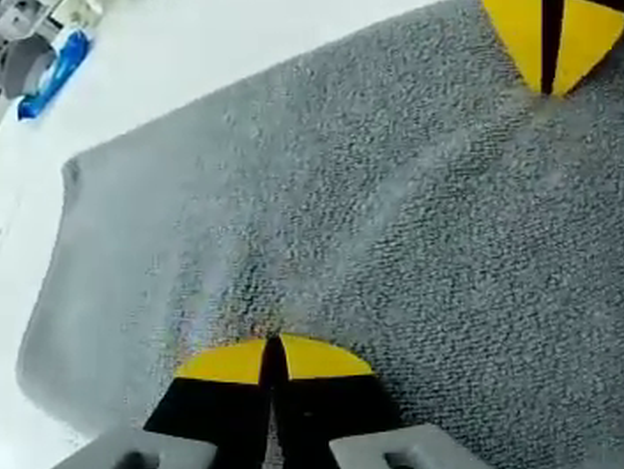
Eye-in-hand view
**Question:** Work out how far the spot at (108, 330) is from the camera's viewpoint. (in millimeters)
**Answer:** 160 millimeters

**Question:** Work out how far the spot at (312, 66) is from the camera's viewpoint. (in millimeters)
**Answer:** 156 millimeters

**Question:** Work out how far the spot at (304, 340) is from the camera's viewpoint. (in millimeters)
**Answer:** 104 millimeters

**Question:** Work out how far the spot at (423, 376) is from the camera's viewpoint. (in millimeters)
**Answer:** 97 millimeters

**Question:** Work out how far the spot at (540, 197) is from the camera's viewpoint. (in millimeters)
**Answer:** 97 millimeters

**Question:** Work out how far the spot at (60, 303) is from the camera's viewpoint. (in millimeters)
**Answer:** 191 millimeters

